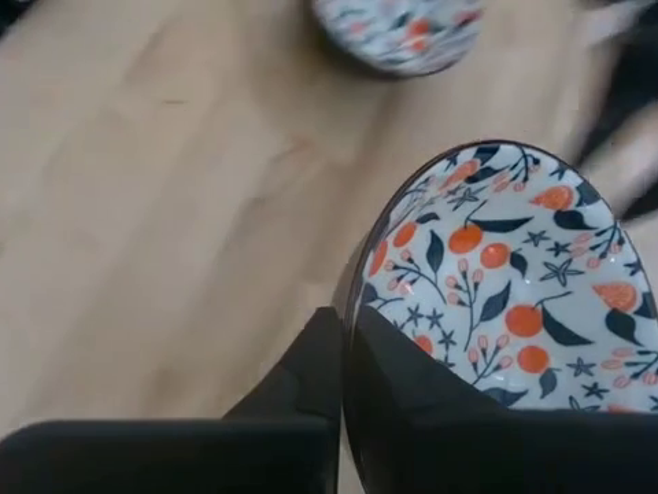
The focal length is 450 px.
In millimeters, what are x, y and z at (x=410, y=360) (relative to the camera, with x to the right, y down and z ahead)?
(14, 19, 77)

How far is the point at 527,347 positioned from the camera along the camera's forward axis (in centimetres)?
16.1

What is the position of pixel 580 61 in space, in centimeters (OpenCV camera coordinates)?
(22.0, -16.3, 40.4)

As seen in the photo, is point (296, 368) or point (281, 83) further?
point (281, 83)

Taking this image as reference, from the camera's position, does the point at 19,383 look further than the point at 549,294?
Yes

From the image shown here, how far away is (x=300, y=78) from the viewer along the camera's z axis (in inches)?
11.18

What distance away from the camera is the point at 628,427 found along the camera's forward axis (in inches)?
1.48

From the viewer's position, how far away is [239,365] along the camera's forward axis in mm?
239

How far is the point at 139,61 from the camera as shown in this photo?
0.243 m

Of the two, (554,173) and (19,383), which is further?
(19,383)

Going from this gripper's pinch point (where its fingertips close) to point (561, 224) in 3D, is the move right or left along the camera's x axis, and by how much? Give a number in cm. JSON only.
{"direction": "right", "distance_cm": 7.7}

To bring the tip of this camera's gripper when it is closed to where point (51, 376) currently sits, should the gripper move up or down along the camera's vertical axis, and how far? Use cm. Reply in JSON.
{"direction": "down", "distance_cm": 4.2}

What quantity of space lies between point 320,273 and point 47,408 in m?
0.156

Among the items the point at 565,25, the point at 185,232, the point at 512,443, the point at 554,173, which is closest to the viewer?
the point at 512,443

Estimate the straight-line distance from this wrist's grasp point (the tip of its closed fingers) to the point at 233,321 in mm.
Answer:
145

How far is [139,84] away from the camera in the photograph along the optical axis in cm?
24.1

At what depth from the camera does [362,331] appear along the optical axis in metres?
0.090

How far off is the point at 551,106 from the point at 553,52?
5.1 centimetres

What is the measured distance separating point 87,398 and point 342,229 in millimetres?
166

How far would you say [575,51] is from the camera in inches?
15.85

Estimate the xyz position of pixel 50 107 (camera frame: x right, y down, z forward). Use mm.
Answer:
(-144, -72, 220)

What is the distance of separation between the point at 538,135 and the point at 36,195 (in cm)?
35.4

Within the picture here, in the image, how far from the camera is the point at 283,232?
0.262m

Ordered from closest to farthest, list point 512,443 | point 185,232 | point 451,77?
1. point 512,443
2. point 185,232
3. point 451,77

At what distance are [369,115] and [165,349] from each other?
0.640ft

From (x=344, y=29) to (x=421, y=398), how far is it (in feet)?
0.928

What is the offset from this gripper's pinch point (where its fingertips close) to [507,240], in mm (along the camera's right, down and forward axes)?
(60, -22, 52)
